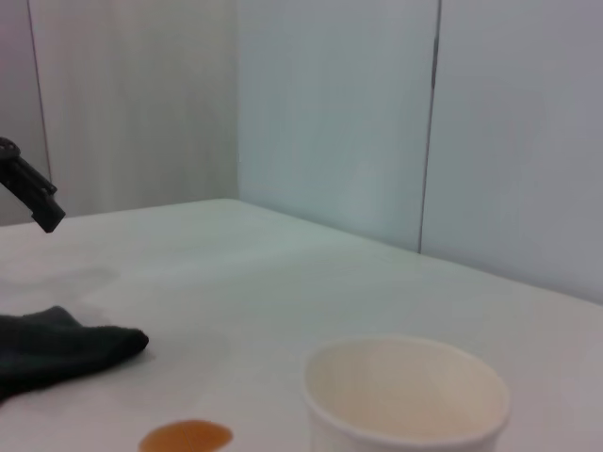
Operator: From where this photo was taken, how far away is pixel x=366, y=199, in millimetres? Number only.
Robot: 681
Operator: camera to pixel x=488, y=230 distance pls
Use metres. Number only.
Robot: 0.56
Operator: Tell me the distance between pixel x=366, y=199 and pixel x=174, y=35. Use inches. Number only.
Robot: 18
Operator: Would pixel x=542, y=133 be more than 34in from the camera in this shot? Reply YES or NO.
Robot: NO
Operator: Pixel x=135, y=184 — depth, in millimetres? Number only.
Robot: 1070
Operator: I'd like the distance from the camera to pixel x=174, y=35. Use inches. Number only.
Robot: 37
